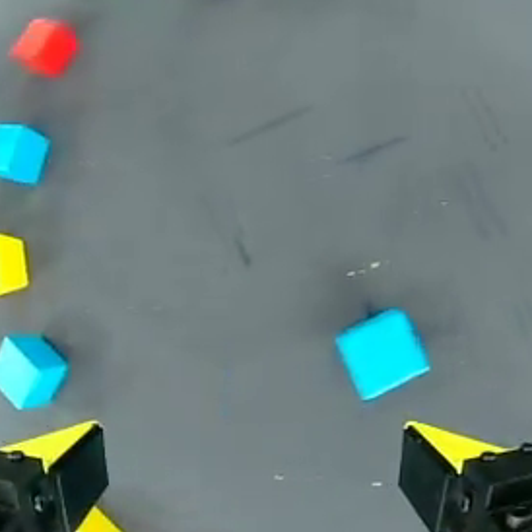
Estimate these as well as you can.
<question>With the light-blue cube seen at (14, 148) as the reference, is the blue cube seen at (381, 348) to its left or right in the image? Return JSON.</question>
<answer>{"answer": "right"}</answer>
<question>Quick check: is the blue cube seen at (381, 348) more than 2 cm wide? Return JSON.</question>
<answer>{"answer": true}</answer>
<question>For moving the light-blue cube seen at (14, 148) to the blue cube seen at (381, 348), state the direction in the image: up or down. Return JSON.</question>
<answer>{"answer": "down"}</answer>
